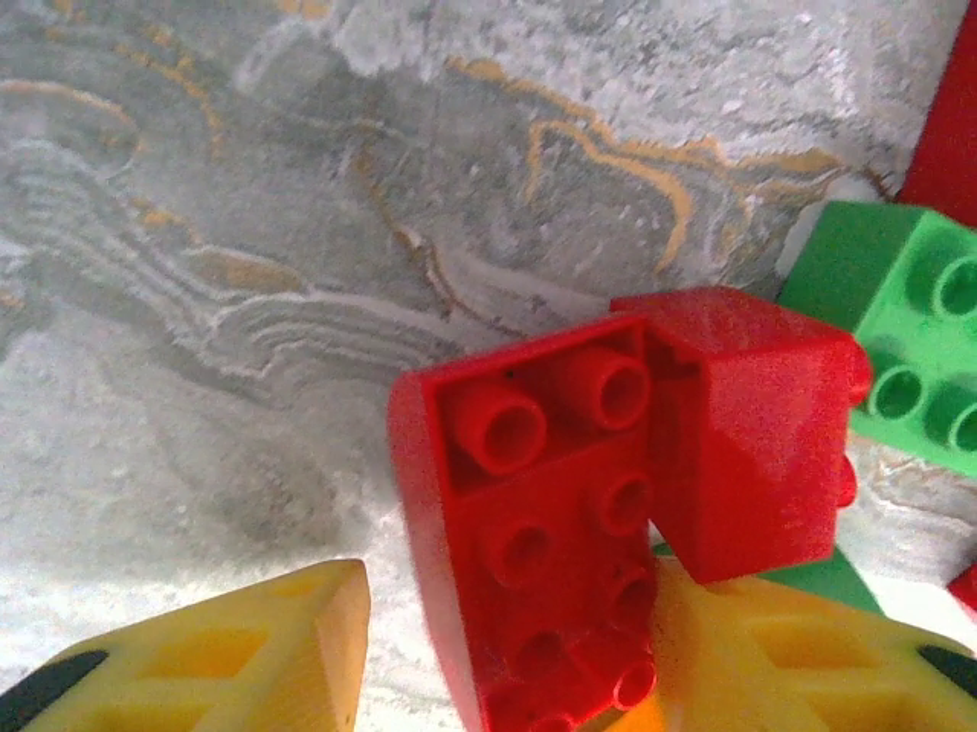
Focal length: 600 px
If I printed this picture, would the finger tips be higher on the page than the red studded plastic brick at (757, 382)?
No

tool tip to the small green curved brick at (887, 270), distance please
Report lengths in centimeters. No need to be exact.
approx 7 centimeters

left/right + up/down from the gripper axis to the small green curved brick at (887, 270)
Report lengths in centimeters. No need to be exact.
5 centimeters right, 5 centimeters up

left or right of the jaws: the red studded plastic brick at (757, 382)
Right!

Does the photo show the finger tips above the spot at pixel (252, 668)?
Yes

